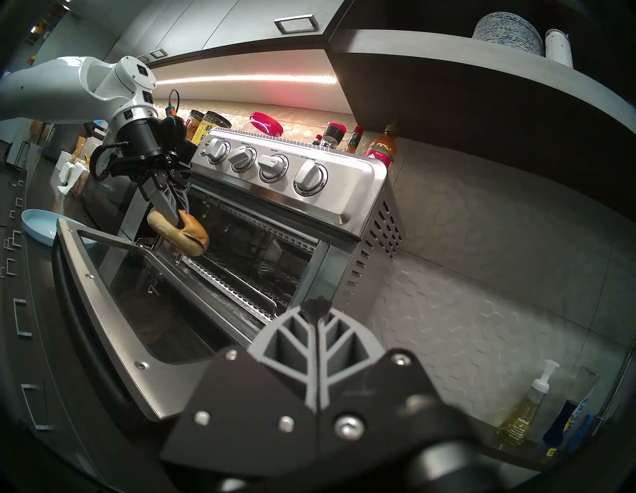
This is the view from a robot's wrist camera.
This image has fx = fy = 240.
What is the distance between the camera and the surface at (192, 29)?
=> 73.2 centimetres
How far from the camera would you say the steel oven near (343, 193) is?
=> 30.6 centimetres
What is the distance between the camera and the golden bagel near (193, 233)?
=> 34.5 centimetres
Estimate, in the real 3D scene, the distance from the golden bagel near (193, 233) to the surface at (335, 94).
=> 61.4 centimetres
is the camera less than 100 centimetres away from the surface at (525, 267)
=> yes
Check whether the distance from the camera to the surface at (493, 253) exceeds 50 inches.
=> no
